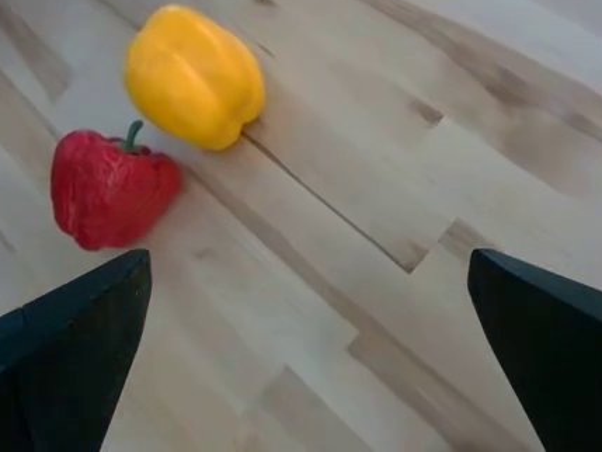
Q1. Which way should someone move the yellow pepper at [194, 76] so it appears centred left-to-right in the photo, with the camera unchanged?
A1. right

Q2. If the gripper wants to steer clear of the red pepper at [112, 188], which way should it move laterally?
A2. right

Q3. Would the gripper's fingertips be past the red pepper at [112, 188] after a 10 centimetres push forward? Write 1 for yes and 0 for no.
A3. 0

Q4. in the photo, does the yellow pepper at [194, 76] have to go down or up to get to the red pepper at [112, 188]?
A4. down

